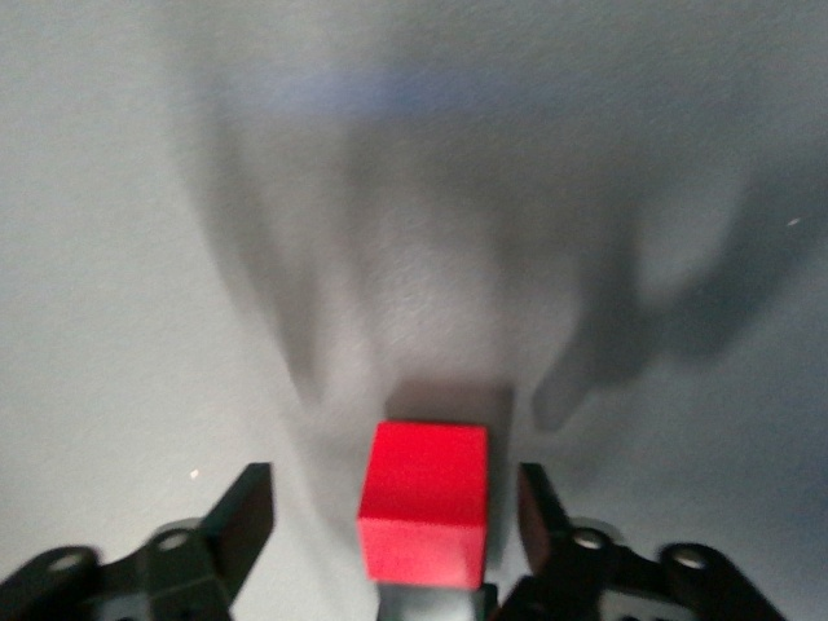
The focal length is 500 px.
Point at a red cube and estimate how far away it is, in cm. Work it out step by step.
Position in the image: (421, 518)
Endpoints: (418, 584), (427, 423)
Size in the image = √((427 - 418)² + (584 - 423)²) = 161 px
Actual size ≈ 4.5 cm
Distance = focal length · actual size / size in the image = 500 · 4.5 / 161 = 14.0 cm
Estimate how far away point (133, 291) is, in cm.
14.9
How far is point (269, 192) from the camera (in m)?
0.127
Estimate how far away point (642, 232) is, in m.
0.122
